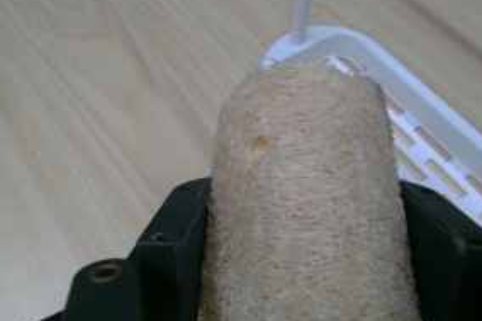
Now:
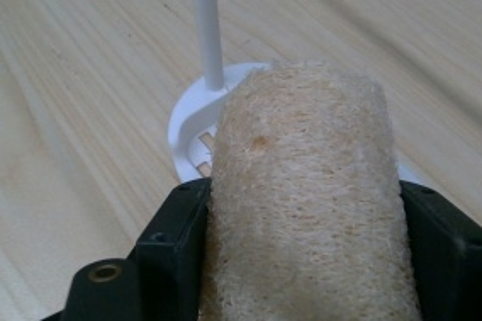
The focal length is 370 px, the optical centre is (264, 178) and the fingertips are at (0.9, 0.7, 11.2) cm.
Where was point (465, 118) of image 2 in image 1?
out of view
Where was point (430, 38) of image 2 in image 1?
[475, 18]
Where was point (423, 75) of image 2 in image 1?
[469, 48]
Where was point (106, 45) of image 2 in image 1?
[200, 10]
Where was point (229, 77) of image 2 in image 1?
[310, 36]
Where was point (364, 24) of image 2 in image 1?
[417, 5]
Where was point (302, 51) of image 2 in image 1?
[364, 24]
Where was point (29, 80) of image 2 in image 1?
[140, 34]
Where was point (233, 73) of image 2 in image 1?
[313, 33]
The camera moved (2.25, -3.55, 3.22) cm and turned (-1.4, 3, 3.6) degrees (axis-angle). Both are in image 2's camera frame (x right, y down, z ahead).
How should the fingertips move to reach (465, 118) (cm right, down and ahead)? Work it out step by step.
Match in image 1: out of view, so can't triangulate
Depth by eye ≈ 16.9 cm
Right of the camera = (x - centre x) · depth / focal length = (465 - 264) · 16.9 / 370 = 9.2 cm
Down from the camera = (y - centre y) · depth / focal length = (118 - 178) · 16.9 / 370 = -2.7 cm
Offset = (right, down, depth) - fingertips = (9.2, -2.7, 16.9) - (0.9, 0.7, 11.2) = (8.3, -3.4, 5.7) cm
If I closed now, would that point be between the fingertips? no
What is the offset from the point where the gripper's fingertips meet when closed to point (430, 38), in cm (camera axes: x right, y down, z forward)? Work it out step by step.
Match in image 1: (475, 18)
Lens distortion: small
Without the rotation = (475, 18) rotated by (1.4, -3, -3.6) degrees = (442, 0)
Parallax in y = 0 - 38 = -38 px
Pixels from centre = 0 - 178 = -178 px
Depth = (focal length · move down - pixels from centre · move ahead) / parallax = (370 · (-3.55) - (-178) · 3.22) / (-38) = (-1313.5 - (-573.16)) / (-38) = -740.34 / (-38) = 19.5 cm
Right of the camera = (x - centre x) · depth / focal length = (430 - 264) · 19.5 / 370 = 8.7 cm
Down from the camera = (y - centre y) · depth / focal length = (38 - 178) · 19.5 / 370 = -7.4 cm
Offset = (right, down, depth) - fingertips = (8.7, -7.4, 19.5) - (0.9, 0.7, 11.2) = (7.8, -8.1, 8.3) cm
If I closed now, would that point be between the fingertips? no
